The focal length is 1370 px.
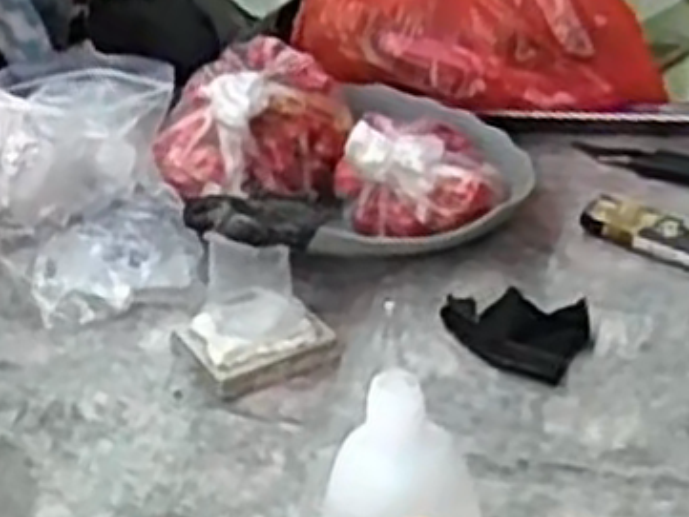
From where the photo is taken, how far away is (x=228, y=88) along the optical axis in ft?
1.81

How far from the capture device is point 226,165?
55.4 cm

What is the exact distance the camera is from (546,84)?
61.7cm

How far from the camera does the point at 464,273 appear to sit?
54.9 centimetres

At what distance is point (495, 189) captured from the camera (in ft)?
1.84

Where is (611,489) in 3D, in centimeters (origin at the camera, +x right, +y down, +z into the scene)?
(8.4, 7.3, 44.4)

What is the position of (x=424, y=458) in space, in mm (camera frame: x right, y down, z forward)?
(22, 55, 379)

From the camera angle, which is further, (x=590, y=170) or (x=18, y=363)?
(x=590, y=170)

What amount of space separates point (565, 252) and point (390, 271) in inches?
2.78

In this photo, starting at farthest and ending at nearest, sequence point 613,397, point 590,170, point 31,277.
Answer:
point 590,170 → point 31,277 → point 613,397

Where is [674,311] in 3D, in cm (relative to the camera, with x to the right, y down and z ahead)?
(12.2, 2.0, 52.5)

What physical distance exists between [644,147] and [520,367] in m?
0.17

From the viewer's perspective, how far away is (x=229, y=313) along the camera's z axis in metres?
0.51

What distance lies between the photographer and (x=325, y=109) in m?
0.58

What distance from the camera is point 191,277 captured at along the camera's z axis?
0.54 metres

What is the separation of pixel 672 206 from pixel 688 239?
0.04 metres

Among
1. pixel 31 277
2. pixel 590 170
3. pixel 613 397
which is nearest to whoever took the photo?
pixel 613 397

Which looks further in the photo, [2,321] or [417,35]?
[417,35]

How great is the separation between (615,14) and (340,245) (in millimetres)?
181

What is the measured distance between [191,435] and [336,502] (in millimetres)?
103

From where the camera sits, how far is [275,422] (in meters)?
0.48

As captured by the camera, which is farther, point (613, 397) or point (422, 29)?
point (422, 29)

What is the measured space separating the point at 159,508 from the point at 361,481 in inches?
3.72
